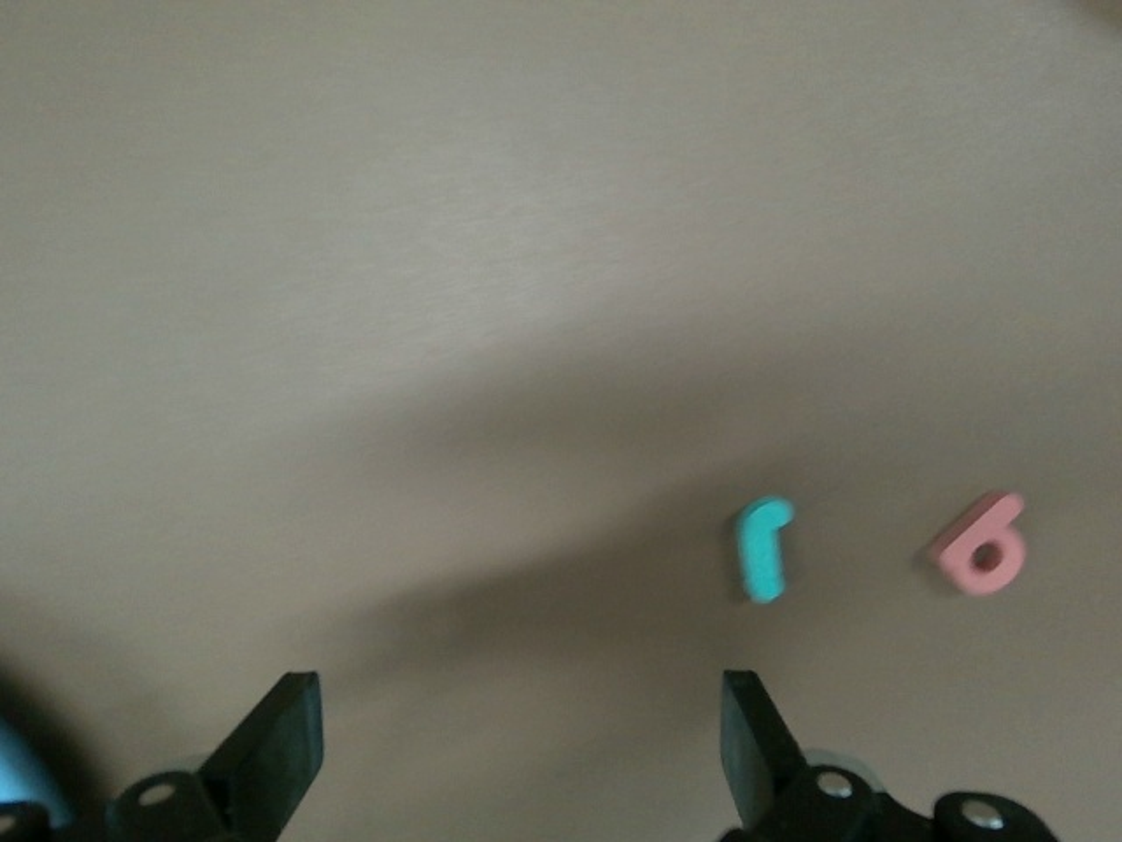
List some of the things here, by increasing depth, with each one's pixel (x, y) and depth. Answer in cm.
1. blue object: [758, 527]; 22.0 cm
2. pink number six: [980, 553]; 23.2 cm

